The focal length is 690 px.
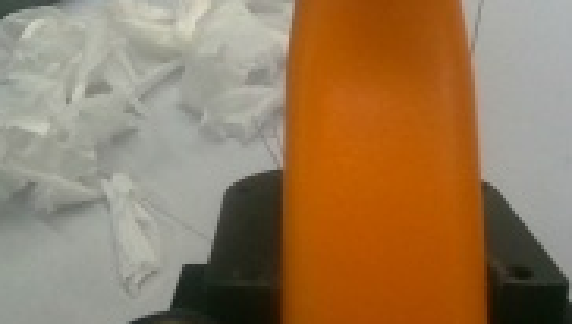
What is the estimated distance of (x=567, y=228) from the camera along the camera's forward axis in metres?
0.21

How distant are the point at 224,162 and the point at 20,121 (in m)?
0.08

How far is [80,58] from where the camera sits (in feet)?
1.02

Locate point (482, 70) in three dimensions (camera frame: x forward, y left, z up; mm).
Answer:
(281, -81, 37)

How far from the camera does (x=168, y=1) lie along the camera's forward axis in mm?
372

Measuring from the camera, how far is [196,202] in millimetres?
253

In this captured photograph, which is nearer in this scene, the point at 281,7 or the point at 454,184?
the point at 454,184

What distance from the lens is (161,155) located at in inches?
10.90

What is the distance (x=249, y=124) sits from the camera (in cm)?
28.2

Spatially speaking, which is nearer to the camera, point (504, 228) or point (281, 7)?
point (504, 228)

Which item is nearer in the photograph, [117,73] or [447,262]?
[447,262]

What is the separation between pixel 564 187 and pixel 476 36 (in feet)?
0.32

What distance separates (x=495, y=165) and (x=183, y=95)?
0.14 meters

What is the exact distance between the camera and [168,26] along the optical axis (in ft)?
1.06

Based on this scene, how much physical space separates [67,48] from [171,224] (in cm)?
12.0

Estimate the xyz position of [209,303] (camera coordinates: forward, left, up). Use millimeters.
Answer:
(76, 9, -16)

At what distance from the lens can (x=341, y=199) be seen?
0.07m
